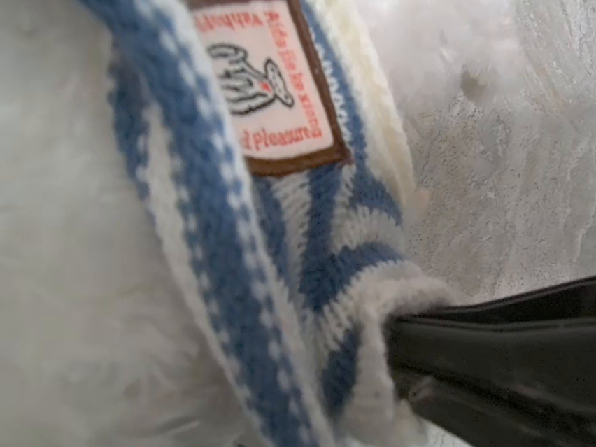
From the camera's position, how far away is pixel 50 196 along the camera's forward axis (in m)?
0.071

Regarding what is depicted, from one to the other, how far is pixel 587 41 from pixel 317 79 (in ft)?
1.145

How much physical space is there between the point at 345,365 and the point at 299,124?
0.148 ft

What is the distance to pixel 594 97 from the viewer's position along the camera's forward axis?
13.14 inches

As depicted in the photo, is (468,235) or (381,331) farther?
(468,235)

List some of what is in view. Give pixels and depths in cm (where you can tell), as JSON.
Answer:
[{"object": "brown-bordered badge", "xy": [263, 80], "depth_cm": 9.0}, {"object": "striped shirt", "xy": [209, 194]}]

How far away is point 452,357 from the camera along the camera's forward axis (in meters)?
0.082

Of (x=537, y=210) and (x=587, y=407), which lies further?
(x=537, y=210)

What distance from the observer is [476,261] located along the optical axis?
0.230 m

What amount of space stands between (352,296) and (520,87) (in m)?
0.249

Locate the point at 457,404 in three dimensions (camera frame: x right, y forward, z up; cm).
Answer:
(2.9, 8.0, -3.1)

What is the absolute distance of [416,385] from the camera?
8.7 centimetres

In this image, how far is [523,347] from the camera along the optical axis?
0.074 m

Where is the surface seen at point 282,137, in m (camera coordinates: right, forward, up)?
(-0.002, 0.090, 0.015)

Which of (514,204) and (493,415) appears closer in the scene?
(493,415)

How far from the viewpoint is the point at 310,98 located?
0.314 ft

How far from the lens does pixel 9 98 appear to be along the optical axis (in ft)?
0.235

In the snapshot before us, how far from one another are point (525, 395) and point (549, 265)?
215 mm
